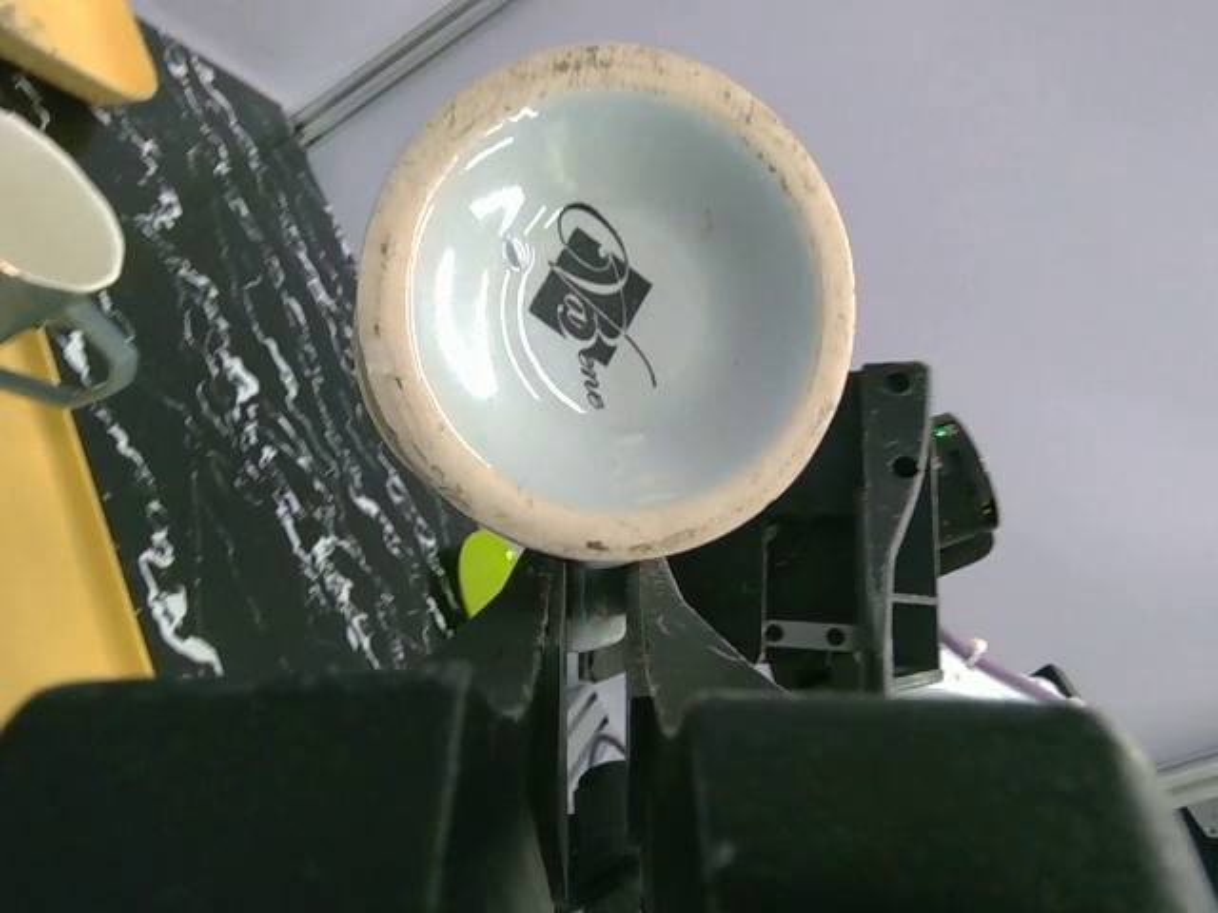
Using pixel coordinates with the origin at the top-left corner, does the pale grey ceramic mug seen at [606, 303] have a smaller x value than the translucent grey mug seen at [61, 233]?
no
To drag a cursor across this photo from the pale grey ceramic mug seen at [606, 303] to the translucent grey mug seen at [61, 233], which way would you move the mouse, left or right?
left
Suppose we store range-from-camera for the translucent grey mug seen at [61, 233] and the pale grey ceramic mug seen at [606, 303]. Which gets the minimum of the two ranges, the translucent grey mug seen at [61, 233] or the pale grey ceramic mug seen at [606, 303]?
the pale grey ceramic mug
